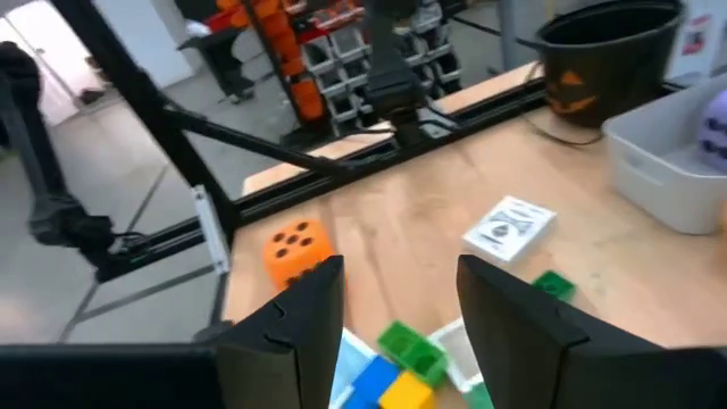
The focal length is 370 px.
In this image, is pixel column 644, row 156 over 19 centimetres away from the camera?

yes

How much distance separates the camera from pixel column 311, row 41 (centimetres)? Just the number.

206.0

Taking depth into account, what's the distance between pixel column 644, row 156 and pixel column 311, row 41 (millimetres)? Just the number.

1997

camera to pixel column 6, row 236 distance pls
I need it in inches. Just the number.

134.3

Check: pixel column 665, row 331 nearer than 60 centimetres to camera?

yes

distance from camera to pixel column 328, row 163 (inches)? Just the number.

25.2

